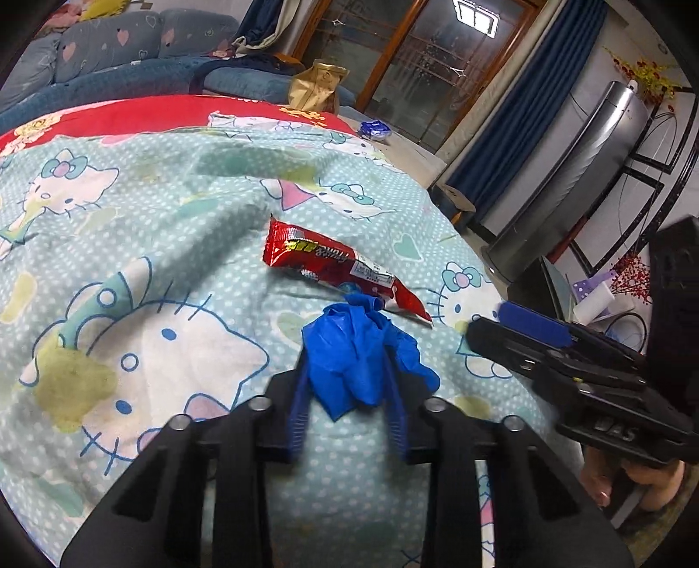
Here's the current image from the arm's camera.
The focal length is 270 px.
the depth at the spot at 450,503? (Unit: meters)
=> Close to 0.04 m.
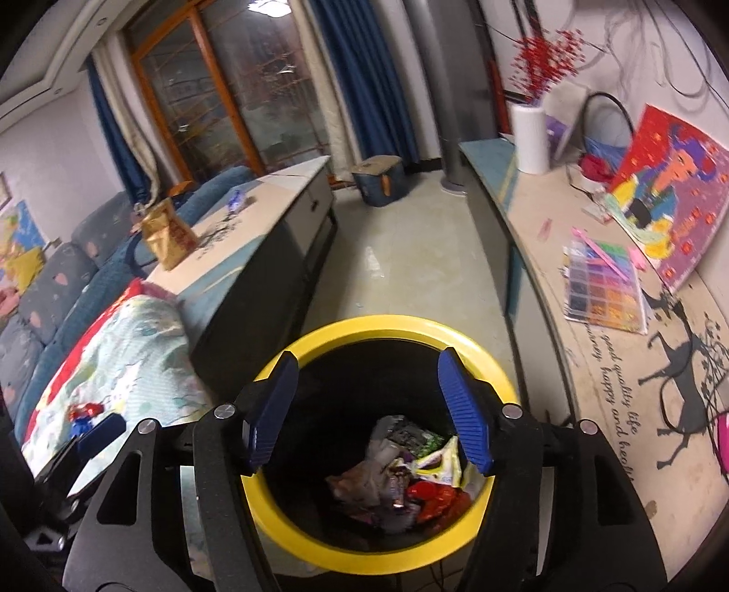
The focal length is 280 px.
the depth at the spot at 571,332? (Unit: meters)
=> Close to 0.30 m.
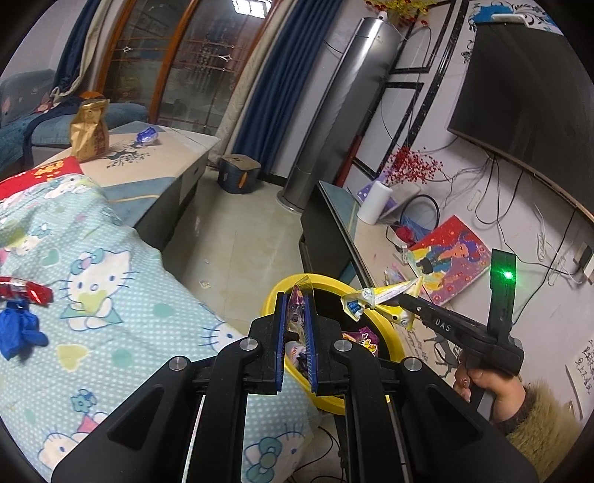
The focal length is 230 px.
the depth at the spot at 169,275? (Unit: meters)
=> Close to 0.25 m.
